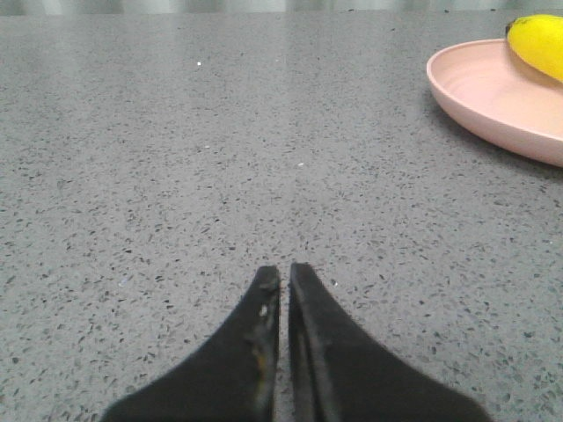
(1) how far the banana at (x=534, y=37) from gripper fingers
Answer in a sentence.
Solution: Distance from the claw tips to the banana at (x=534, y=37) is estimated at 32.5 cm.
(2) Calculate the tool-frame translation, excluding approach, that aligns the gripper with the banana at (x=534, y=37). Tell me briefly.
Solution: Go 19.5 cm to the right and 6.6 cm up.
